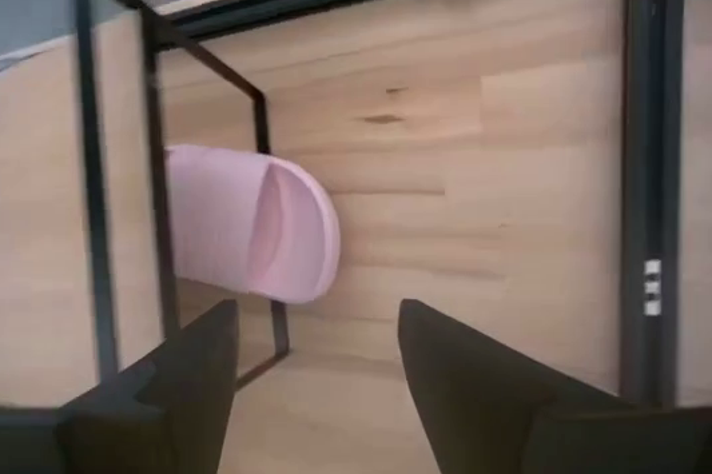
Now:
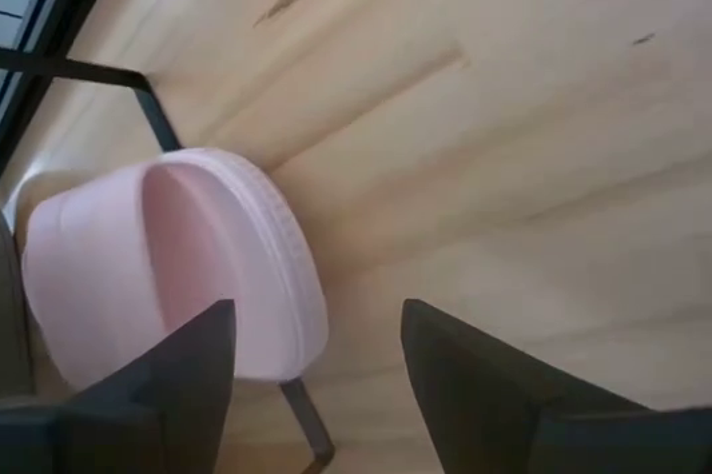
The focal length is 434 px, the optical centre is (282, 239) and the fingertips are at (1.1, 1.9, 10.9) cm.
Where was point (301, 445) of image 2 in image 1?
[270, 345]
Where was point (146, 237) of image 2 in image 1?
[258, 202]
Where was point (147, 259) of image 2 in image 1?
[254, 216]
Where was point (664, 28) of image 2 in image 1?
[518, 224]
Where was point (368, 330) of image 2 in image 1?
[345, 294]
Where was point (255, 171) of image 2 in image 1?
[325, 194]
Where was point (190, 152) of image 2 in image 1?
[294, 168]
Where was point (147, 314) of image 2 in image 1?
[244, 247]
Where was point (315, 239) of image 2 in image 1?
[341, 241]
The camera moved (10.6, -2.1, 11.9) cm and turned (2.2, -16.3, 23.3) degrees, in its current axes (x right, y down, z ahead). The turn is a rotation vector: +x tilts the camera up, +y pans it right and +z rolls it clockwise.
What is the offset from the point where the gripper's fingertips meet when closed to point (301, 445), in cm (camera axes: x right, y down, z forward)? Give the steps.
In image 1: (270, 345)
Lens distortion: small
Corrected for the turn = (270, 345) rotated by (-2.2, 16.3, -23.3) degrees = (443, 338)
Parallax in x = 443 - 301 = 142 px
Pixels from centre = 443 - 282 = 161 px
Depth = (focal length × move right - pixels from centre × move ahead) / parallax = (434 × 10.6 - 161 × 11.9) / 142 = (4600.4 - 1915.9) / 142 = 2684.5 / 142 = 18.9 cm
Right of the camera = (x - centre x) × depth / focal length = (301 - 282) × 18.9 / 434 = 0.8 cm
Down from the camera = (y - centre y) × depth / focal length = (445 - 239) × 18.9 / 434 = 9.0 cm
From the fingertips = (right, down, depth) - fingertips = (0.8, 9.0, 18.9) - (1.1, 1.9, 10.9) = (-0.3, 7.1, 8.0) cm
Would the fingertips close on that exact spot? no
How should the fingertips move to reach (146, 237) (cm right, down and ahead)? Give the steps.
In image 1: (258, 202)
Lens distortion: small
Corrected for the turn = (258, 202) rotated by (-2.2, 16.3, -23.3) degrees = (370, 205)
Parallax in x = 370 - 146 = 224 px
Pixels from centre = 370 - 282 = 88 px
Depth = (focal length × move right - pixels from centre × move ahead) / parallax = (434 × 10.6 - 88 × 11.9) / 224 = (4600.4 - 1047.2) / 224 = 3553.2 / 224 = 15.9 cm
Right of the camera = (x - centre x) × depth / focal length = (146 - 282) × 15.9 / 434 = -5.0 cm
Down from the camera = (y - centre y) × depth / focal length = (237 - 239) × 15.9 / 434 = -0.1 cm
From the fingertips = (right, down, depth) - fingertips = (-5.0, -0.1, 15.9) - (1.1, 1.9, 10.9) = (-6.1, -2.0, 5.0) cm
Would the fingertips close on that exact spot? no
